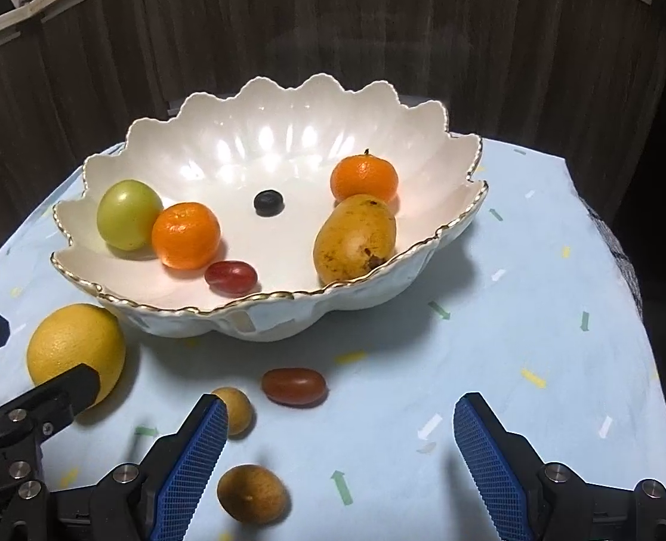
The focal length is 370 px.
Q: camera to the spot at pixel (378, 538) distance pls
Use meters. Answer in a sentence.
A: That's 0.120 metres.
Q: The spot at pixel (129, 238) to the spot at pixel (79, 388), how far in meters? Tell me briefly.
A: Straight line: 0.123 metres.
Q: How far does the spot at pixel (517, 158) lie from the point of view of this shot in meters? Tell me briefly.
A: 0.318 metres from the camera.
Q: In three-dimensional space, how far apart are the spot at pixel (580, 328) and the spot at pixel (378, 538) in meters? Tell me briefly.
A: approx 0.162 metres
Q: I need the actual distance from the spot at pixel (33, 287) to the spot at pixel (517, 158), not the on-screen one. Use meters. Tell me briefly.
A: Straight line: 0.451 metres.
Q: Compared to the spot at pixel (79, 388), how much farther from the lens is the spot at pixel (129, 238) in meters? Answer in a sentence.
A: That's about 0.098 metres.
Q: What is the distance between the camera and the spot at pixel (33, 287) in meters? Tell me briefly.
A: About 0.230 metres from the camera.
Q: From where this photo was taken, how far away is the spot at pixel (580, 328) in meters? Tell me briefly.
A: 0.182 metres, roughly.
